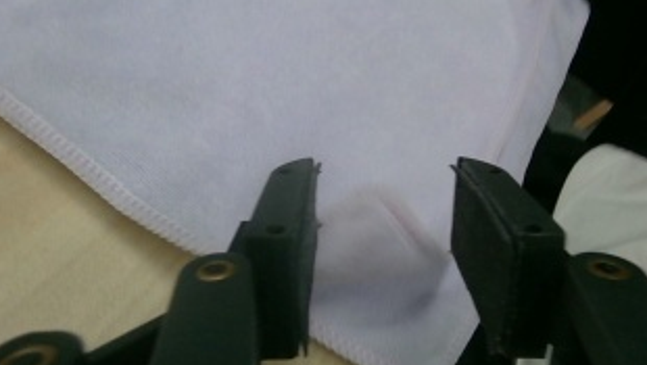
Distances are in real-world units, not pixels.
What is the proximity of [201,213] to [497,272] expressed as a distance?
9.9 cm

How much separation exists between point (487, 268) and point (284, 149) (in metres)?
0.111

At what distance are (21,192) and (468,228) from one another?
0.130 m

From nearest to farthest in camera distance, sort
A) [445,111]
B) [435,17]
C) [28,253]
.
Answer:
[28,253]
[445,111]
[435,17]

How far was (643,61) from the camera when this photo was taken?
0.423 meters

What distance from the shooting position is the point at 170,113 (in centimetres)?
16.9

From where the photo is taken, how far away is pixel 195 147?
166 mm

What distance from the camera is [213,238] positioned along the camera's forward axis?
14.3cm

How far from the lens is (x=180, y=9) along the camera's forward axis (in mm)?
197

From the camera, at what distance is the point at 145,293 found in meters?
0.138

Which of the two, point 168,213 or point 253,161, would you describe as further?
point 253,161

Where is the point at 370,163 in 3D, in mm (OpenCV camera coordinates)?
(20, -8, 193)

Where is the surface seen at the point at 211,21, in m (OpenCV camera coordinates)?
(-0.049, -0.071, 0.200)

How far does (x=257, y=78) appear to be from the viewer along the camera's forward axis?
0.637 ft

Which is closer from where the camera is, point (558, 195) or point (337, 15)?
point (337, 15)

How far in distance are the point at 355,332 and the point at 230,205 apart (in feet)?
0.195

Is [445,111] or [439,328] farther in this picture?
[445,111]

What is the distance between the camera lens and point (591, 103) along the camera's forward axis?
142.3 centimetres

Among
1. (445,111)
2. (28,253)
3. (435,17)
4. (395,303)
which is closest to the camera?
(28,253)

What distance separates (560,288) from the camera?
7.2 cm

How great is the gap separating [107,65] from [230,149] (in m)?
0.055

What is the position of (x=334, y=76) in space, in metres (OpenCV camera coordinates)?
(0.006, -0.050, 0.211)
